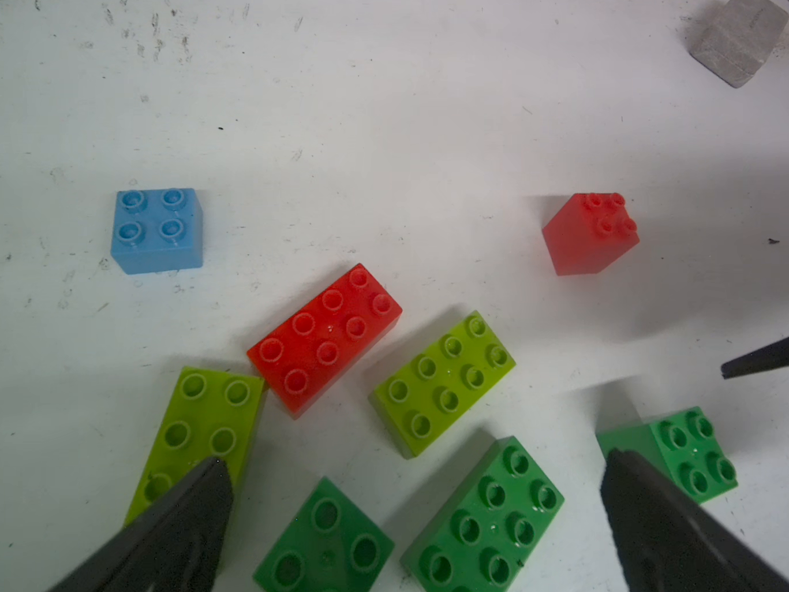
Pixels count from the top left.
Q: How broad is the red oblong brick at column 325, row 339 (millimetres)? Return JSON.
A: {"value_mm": 31}
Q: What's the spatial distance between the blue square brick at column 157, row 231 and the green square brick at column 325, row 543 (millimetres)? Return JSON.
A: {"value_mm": 139}
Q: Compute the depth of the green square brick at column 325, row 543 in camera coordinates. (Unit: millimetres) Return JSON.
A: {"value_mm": 124}
